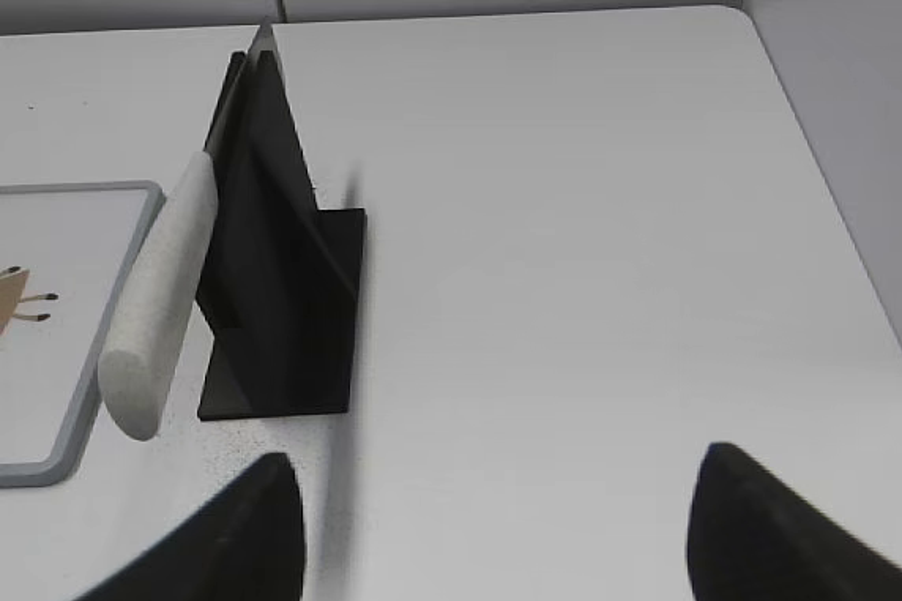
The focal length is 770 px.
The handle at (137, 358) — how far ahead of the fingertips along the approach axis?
5.1 in
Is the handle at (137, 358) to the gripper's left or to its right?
left
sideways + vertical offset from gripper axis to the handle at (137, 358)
4.5 in left and 1.3 in down
